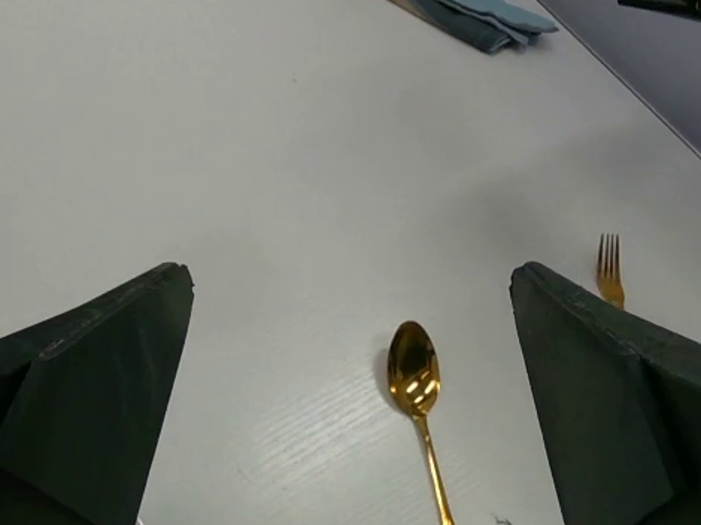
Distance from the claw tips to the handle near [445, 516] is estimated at 31.1 cm.
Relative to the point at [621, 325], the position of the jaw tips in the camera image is higher.
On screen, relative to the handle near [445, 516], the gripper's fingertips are higher.
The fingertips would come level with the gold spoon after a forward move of 9.8 cm.
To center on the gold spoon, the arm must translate right.
